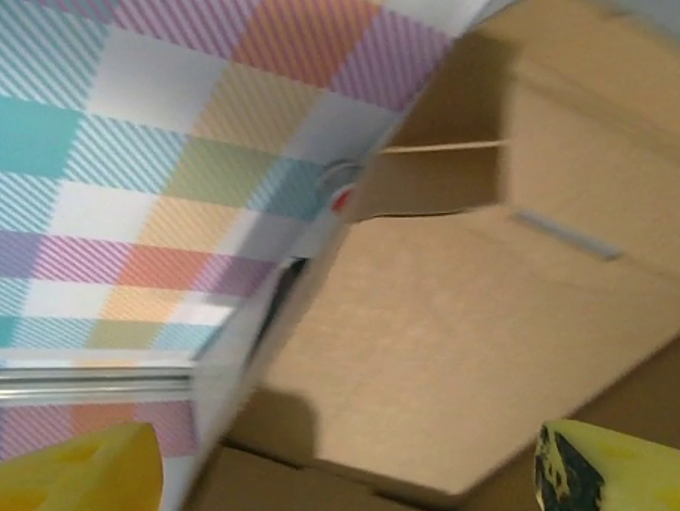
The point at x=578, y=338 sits 8.8 in from the camera.
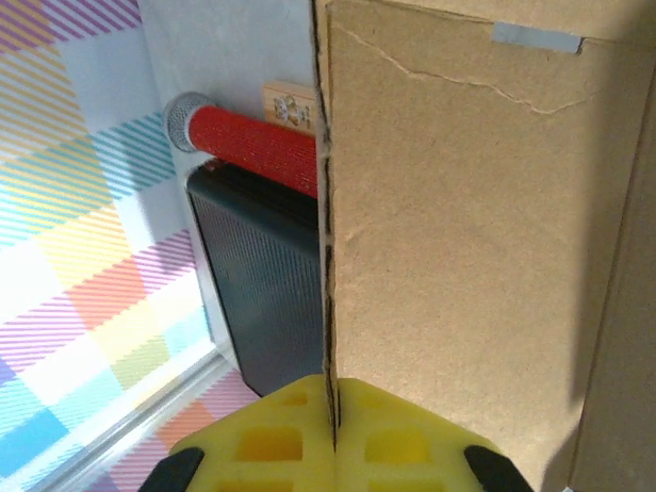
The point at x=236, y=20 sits 11.8 in from the camera.
